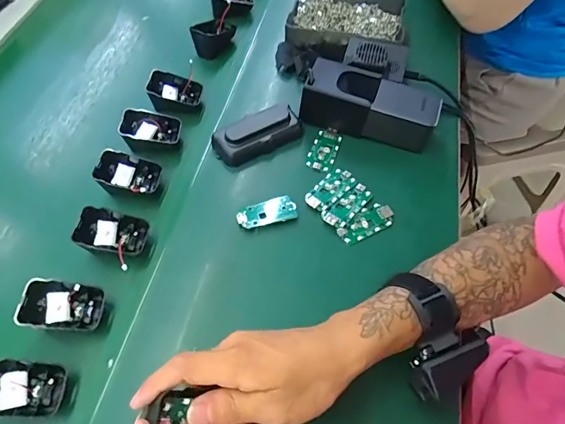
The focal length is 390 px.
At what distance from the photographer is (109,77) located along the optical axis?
0.569m

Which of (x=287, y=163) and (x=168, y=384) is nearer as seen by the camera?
(x=168, y=384)

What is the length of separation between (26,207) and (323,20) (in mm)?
490

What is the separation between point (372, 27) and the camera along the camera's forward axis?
0.560 m

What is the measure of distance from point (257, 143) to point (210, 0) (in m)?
0.297

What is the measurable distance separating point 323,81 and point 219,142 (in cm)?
14.0

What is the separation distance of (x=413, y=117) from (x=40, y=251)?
47.1 cm

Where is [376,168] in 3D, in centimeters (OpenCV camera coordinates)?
(11.2, -5.2, 47.3)

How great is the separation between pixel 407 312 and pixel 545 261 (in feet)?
0.429

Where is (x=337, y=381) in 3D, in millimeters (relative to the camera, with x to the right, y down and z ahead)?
(38, 119, 280)

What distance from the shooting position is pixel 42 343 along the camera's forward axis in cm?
38.9

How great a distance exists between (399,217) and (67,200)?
404 millimetres

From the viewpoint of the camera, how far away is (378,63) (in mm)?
483

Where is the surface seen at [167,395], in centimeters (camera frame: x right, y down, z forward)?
(-7.6, 12.1, 25.9)

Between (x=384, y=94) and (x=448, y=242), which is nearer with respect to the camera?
(x=448, y=242)

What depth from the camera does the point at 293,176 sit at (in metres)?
0.459

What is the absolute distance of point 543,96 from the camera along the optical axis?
27.83 inches

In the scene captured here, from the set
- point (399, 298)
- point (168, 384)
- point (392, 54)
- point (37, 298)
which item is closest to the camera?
point (168, 384)

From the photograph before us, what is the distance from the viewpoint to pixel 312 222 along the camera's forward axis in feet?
1.388

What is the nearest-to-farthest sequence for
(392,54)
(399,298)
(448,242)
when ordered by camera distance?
(399,298) < (448,242) < (392,54)

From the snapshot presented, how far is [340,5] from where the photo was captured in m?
0.593

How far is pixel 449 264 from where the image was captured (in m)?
0.341

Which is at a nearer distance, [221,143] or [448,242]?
[448,242]
